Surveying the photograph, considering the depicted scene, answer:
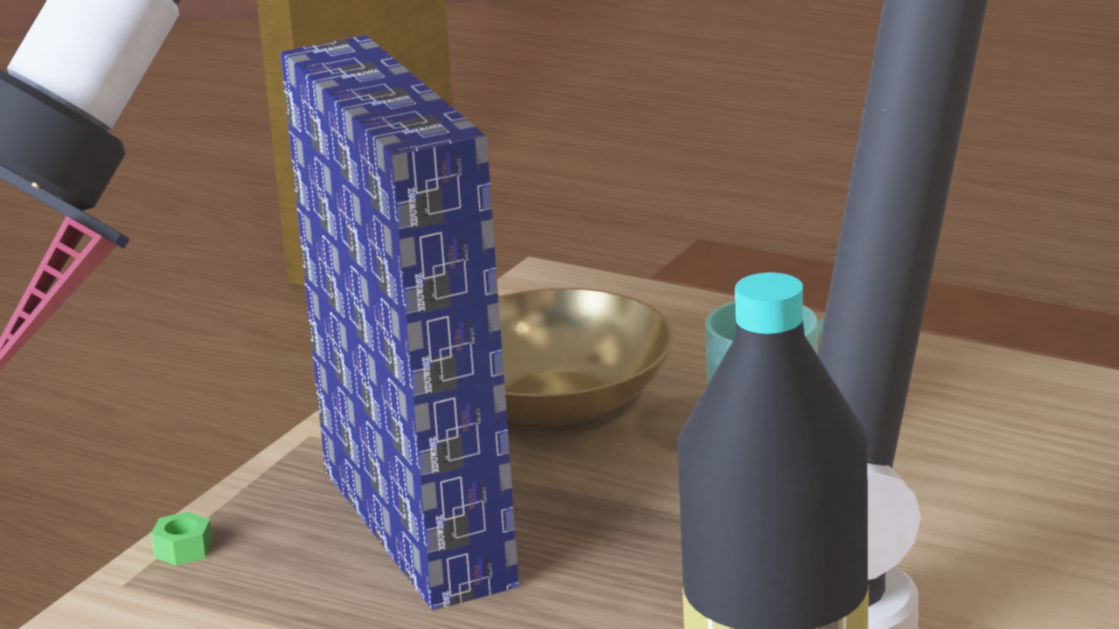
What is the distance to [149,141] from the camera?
175.99 inches

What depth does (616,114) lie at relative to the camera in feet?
14.65

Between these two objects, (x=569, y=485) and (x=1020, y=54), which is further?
(x=1020, y=54)

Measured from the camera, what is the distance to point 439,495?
4.906ft

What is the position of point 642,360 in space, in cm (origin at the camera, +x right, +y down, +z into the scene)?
(5.6, 3.1, 176.9)

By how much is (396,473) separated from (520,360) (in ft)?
0.94

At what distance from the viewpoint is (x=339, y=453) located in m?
1.64

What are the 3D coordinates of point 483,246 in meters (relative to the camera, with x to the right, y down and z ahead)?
(-0.042, -0.038, 1.445)

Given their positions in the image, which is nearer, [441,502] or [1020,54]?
[441,502]

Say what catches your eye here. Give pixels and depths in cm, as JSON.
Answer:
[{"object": "nut", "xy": [182, 538], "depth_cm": 158.3}, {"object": "box", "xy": [404, 314], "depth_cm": 144.5}]

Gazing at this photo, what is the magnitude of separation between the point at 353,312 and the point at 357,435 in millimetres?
92

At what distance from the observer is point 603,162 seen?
14.002 feet

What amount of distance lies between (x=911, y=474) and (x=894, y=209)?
1.120ft

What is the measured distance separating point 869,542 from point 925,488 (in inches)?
8.96

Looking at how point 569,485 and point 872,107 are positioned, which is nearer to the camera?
point 872,107

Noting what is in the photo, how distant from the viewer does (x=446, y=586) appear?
1521mm

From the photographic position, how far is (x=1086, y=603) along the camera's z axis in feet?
4.91

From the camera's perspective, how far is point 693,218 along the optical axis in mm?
4040
